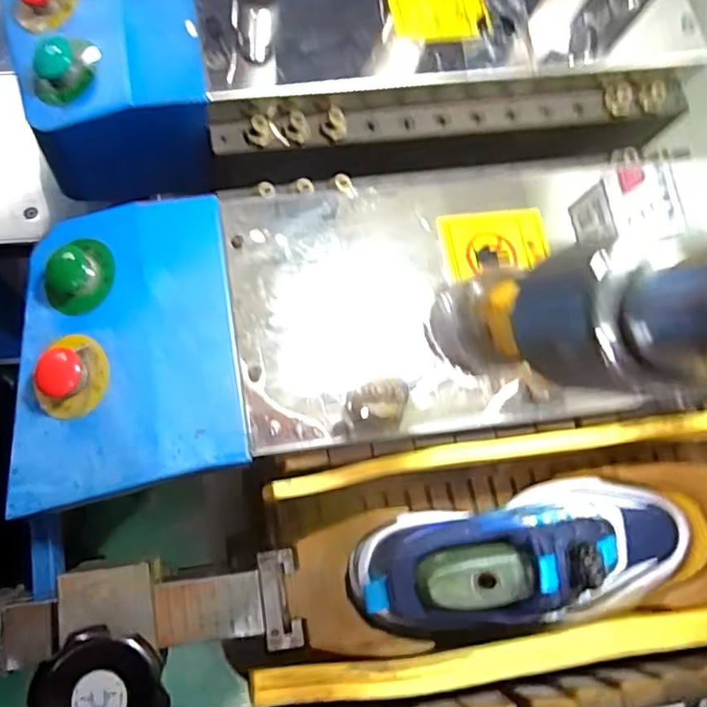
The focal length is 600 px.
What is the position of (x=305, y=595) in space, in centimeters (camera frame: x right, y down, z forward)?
(-3.6, 16.6, 41.9)

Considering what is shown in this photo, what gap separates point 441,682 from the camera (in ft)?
1.333

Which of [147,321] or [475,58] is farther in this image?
[475,58]

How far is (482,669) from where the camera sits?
41.4 cm

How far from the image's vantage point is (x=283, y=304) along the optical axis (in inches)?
16.82

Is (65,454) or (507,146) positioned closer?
(65,454)

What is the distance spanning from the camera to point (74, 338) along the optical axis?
0.399m

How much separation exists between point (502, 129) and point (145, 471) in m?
0.403

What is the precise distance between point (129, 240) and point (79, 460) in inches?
6.30

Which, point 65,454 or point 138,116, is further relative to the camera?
point 138,116

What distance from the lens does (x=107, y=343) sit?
39.8 cm

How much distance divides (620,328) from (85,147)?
0.424 meters

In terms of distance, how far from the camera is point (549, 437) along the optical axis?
17.98 inches

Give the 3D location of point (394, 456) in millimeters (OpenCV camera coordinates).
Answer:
(25, 71, 430)

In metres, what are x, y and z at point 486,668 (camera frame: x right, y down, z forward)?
(0.081, 0.201, 0.415)

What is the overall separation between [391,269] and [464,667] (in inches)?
10.66

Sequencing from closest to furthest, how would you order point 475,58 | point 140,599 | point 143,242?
point 140,599 < point 143,242 < point 475,58

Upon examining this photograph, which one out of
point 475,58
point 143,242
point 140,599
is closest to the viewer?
point 140,599

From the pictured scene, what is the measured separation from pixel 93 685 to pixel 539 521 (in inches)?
11.49

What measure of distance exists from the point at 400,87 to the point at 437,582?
1.196 ft

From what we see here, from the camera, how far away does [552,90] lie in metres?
0.534

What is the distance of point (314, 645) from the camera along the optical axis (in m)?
0.410

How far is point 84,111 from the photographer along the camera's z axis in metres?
0.423
